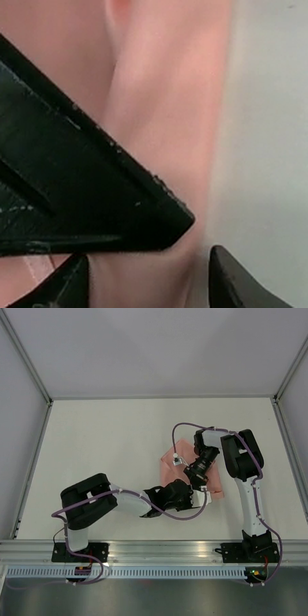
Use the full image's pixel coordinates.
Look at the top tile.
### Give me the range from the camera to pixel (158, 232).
0.133 meters

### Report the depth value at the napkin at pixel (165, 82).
0.153 meters

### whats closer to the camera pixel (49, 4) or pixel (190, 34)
pixel (190, 34)

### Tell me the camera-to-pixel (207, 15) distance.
0.154 meters

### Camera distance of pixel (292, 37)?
0.151 meters

